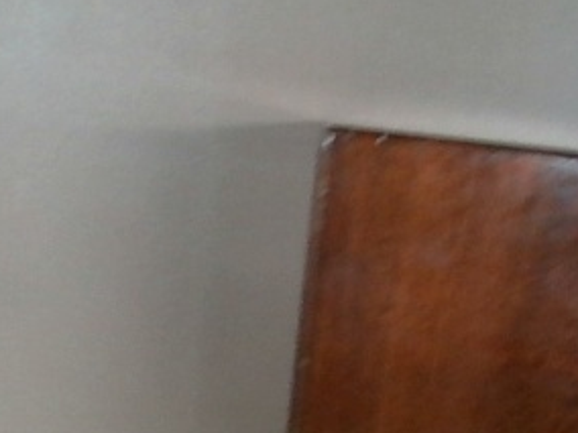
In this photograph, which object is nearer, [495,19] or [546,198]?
[546,198]

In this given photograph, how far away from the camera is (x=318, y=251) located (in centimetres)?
37.2

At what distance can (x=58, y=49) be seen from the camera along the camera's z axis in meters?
0.58

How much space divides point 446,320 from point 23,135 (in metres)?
0.36

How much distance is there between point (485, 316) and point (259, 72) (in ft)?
0.91

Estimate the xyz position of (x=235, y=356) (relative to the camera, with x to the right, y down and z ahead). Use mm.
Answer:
(-41, 108, 599)

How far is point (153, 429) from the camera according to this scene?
608 mm

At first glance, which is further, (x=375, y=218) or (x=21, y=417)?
(x=21, y=417)

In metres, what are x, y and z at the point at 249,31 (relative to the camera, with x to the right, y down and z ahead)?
(-0.028, -0.131, 0.571)

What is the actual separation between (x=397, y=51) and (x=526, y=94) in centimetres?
9.7

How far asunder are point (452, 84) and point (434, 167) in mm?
222

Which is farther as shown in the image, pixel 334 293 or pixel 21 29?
pixel 21 29

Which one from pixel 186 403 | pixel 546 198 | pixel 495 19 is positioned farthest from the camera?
pixel 186 403

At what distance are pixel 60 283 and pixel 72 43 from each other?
0.18 meters

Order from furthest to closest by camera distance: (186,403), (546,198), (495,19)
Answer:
1. (186,403)
2. (495,19)
3. (546,198)

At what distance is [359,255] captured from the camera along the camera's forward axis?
37.2 cm

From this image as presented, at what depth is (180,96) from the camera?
0.58m

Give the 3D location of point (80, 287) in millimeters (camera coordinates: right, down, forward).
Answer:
(-158, 54, 597)

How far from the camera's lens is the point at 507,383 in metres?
0.38

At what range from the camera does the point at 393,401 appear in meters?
0.38

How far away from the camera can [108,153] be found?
58.4cm

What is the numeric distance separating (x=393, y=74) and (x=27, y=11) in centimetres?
26.6

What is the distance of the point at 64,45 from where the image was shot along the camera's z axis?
0.58 metres
